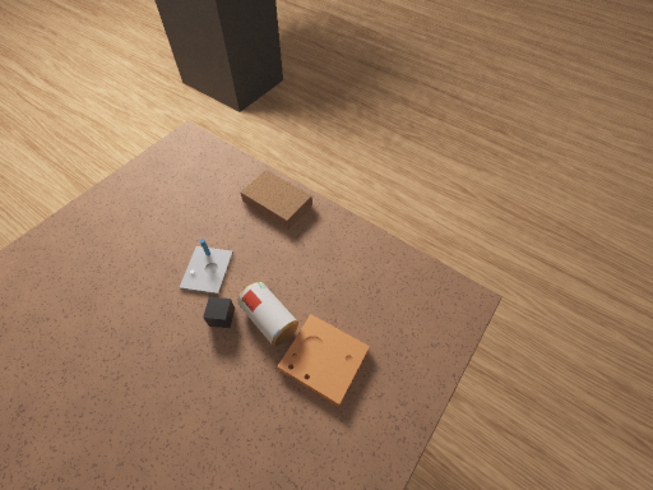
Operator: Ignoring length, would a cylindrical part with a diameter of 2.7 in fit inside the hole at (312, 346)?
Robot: No
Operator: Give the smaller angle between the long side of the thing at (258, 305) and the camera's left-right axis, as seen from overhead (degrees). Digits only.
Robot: 48
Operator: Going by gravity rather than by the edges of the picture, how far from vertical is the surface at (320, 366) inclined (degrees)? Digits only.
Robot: 90
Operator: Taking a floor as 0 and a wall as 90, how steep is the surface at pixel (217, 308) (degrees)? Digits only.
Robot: 0
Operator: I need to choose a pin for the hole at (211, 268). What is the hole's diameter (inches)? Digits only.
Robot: 1.1
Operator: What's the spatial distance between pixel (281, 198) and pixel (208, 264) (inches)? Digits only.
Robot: 9.2
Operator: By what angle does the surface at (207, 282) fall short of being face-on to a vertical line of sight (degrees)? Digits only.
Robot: 0
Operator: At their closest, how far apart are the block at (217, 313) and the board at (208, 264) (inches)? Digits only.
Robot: 1.1
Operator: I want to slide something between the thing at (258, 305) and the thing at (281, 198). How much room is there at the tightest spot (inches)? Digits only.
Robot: 6.7
